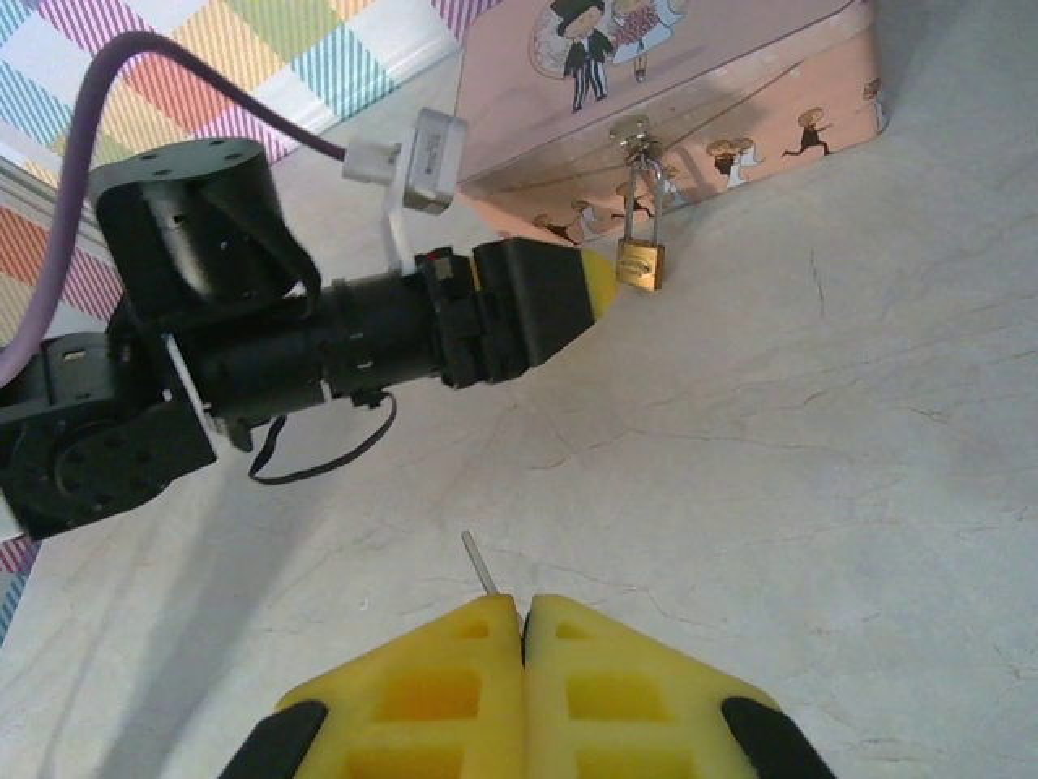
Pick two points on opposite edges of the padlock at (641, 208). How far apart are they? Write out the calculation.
Real size ≈ 7.5 cm
Edge pixels: (640, 287), (642, 154)
Apparent size = √((642 - 640)² + (287 - 154)²) = 133 px
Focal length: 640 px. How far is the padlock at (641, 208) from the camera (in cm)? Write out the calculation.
Depth = focal length · real size / apparent size = 640 · 7.5 / 133 = 36.1 cm
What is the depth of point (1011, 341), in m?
0.271
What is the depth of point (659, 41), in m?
0.347
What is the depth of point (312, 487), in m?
0.485
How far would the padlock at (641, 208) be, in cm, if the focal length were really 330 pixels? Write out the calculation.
Depth = focal length · real size / apparent size = 330 · 7.5 / 133 = 18.6 cm
